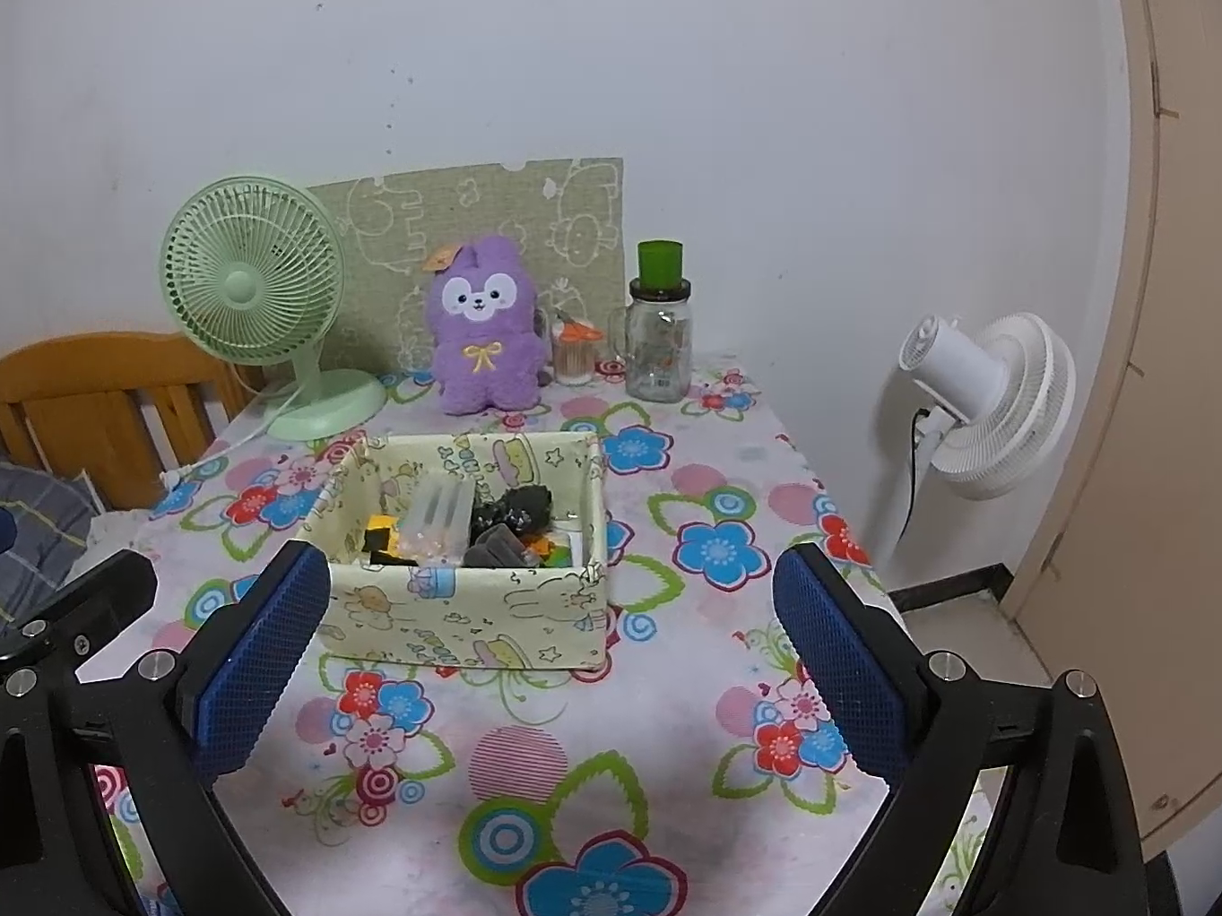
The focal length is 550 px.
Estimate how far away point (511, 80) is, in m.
0.621
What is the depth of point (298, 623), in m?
0.093
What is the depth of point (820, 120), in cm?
63.1
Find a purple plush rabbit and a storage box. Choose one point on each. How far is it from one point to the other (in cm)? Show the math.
Purple plush rabbit: pixel (481, 301), depth ≈ 65.2 cm
Storage box: pixel (446, 617), depth ≈ 30.4 cm
Difference in the image plane ≈ 24.2 cm
Depth difference = 65.2 - 30.4 = 34.8 cm
Distance = √(difference in the image plane² + depth difference²) = √(24.2² + 34.8²) = 42.4 cm
